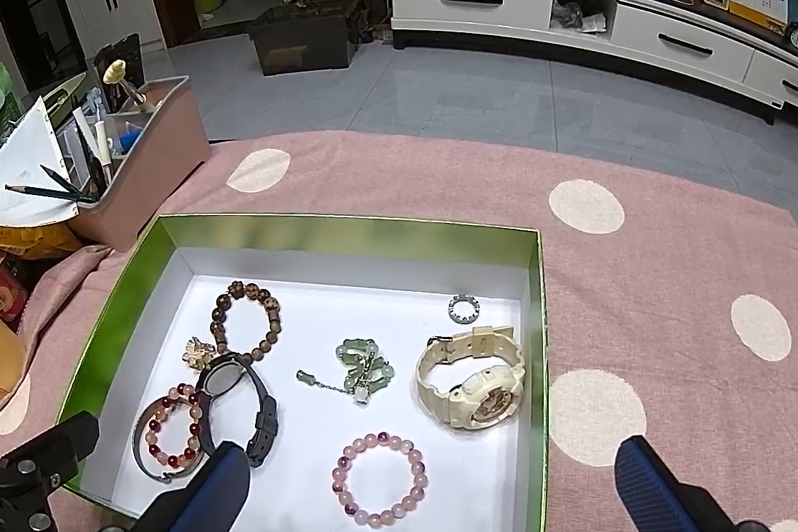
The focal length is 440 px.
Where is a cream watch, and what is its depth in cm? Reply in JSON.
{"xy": [486, 396], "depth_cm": 23.6}
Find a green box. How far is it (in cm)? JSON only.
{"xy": [343, 276], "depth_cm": 31.5}
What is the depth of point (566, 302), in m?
0.320
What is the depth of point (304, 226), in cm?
27.6
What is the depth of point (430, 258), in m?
0.290
